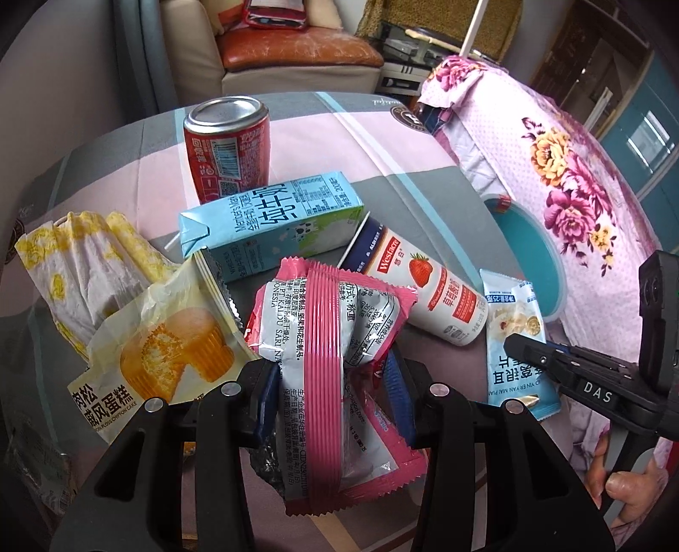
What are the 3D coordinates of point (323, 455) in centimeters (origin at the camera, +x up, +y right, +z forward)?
(-6.5, -0.5, 7.9)

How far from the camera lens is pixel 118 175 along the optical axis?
0.662 feet

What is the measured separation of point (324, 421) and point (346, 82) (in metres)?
1.12

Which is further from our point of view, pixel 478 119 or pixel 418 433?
pixel 478 119

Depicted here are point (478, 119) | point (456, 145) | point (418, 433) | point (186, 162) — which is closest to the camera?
point (418, 433)

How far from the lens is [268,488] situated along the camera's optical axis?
0.12 m

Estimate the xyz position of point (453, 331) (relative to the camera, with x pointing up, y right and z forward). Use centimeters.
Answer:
(-3.8, 7.8, 16.5)

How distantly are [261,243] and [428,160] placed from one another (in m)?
0.24

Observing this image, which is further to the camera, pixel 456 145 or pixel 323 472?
pixel 456 145

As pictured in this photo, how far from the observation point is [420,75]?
1106mm

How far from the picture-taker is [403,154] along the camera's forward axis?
287 mm

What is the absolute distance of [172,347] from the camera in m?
0.12

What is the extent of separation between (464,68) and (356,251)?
2.308 feet

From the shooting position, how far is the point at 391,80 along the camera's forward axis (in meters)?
1.11

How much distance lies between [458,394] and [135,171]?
1.099 feet

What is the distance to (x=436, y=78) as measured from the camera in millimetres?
562

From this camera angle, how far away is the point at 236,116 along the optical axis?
127 mm

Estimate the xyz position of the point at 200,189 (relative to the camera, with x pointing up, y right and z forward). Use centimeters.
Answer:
(6.1, -9.9, 16.1)

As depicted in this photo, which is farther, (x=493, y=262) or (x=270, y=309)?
(x=493, y=262)

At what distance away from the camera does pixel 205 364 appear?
126 millimetres

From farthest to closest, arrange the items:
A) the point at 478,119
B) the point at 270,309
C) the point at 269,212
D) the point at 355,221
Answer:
the point at 478,119
the point at 355,221
the point at 269,212
the point at 270,309

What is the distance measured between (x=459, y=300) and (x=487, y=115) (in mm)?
578

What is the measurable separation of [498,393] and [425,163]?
10.26 inches
